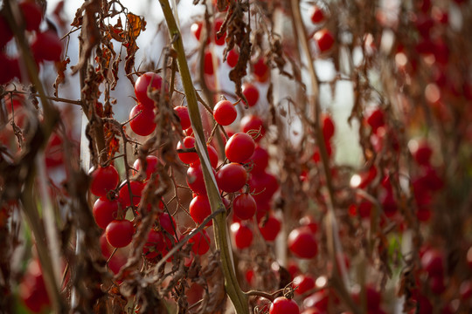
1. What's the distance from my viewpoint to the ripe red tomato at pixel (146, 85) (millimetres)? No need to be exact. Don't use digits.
Five hundred ninety-seven millimetres.
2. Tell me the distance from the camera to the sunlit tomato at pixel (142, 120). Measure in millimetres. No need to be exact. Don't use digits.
Six hundred twenty-four millimetres.
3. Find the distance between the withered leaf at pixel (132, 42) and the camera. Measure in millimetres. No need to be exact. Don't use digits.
Six hundred twenty-three millimetres.
